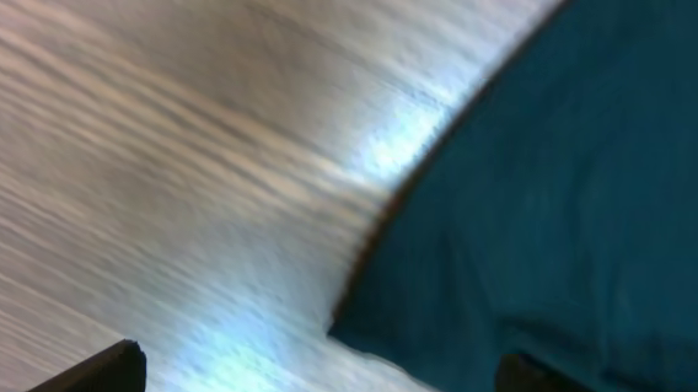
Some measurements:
Query: Left or right of the gripper: the teal cloth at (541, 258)?
Result: right
